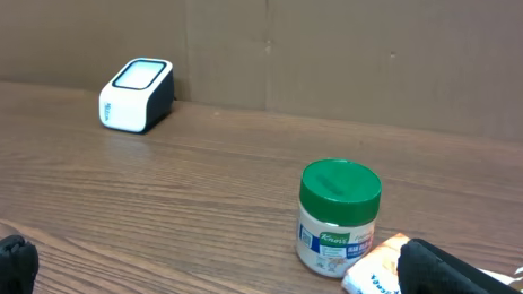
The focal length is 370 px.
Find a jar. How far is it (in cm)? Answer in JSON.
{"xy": [339, 196], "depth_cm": 29.0}
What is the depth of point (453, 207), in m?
0.40
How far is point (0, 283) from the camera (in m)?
0.08
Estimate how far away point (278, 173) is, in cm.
47.1
